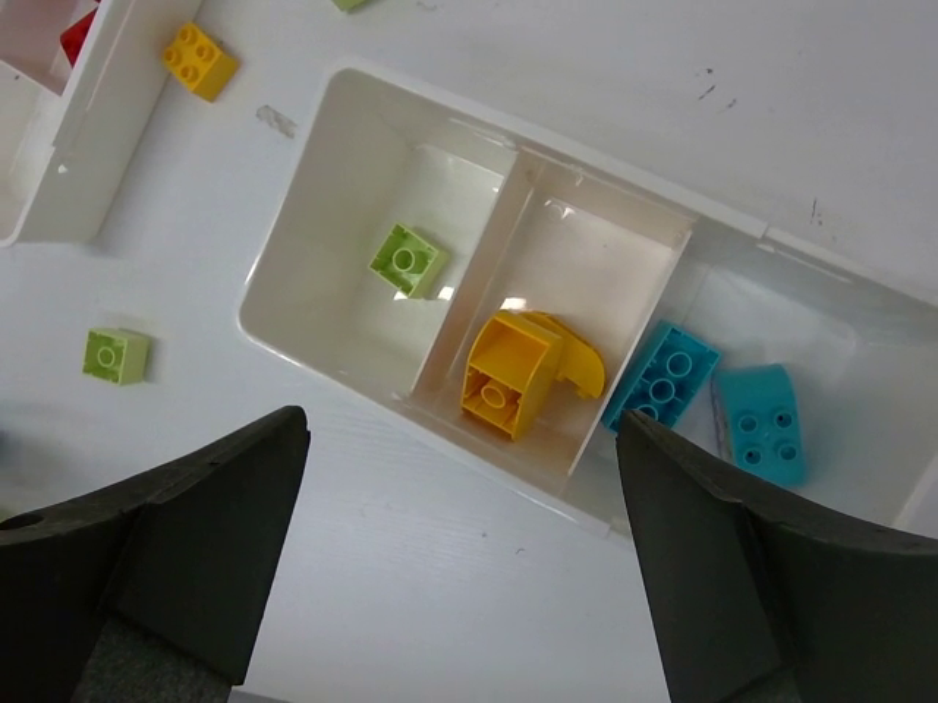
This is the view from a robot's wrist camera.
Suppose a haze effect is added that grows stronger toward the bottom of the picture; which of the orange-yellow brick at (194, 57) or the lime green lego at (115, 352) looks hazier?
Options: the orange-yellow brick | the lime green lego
the lime green lego
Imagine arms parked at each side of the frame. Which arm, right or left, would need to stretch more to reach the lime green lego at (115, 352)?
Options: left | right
right
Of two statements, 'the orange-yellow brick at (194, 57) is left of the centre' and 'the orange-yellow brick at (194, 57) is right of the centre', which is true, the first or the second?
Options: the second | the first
the first
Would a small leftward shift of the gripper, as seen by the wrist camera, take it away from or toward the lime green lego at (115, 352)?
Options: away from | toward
toward
